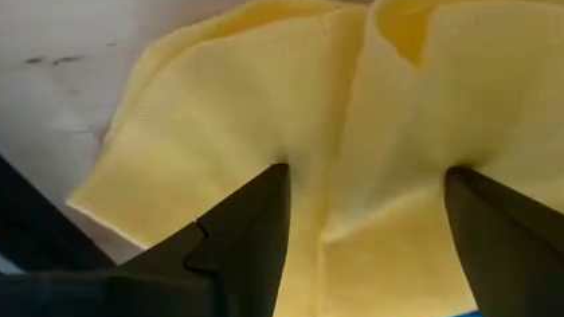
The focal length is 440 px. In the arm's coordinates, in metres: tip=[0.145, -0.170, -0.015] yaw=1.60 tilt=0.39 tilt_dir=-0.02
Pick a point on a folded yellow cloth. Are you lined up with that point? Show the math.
Folded yellow cloth: at (441, 120)
Where the gripper would land: (374, 186)
Error right in the picture ≈ 0.014 m
Error up in the picture ≈ 0.021 m
Picture right, in the arm's axes = (cos(yaw), sin(yaw)) = (cos(1.60), sin(1.60)) = (-0.029, 1.000)
Picture up, in the arm's axes = (-sin(yaw), cos(yaw)) = (-1.000, -0.029)
Move = error right * picture right + error up * picture up = 0.014 * (-0.029, 1.000) + 0.021 * (-1.000, -0.029) = (-0.021, 0.013) m
Goal = tip + move = (0.145, -0.170) + (-0.021, 0.013) = (0.124, -0.157) m
Length of the move = sqrt((-0.021)^2 + 0.013^2) = 0.025 m
Lined up (within 0.02 m)? 0.025 >= 0.02, so no
